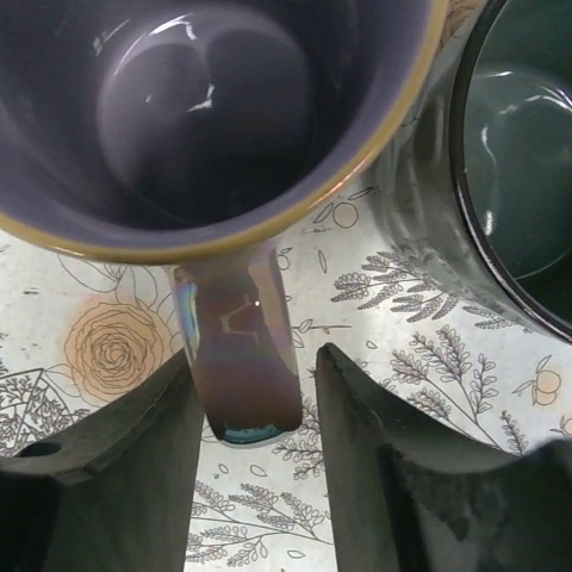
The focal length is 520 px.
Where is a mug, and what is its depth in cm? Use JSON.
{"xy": [143, 128], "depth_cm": 17.3}
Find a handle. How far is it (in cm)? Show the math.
Location: (227, 286)
Opposite edges: (188, 359), (290, 336)
Size in the image = √((290 − 188)² + (359 − 336)²) = 105 px
Real size ≈ 1.8 cm
Depth = focal length × real size ÷ size in the image = 520 × 1.8 ÷ 105 = 8.9 cm
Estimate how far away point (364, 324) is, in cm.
19.0
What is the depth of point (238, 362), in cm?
9.1
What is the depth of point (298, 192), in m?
0.074
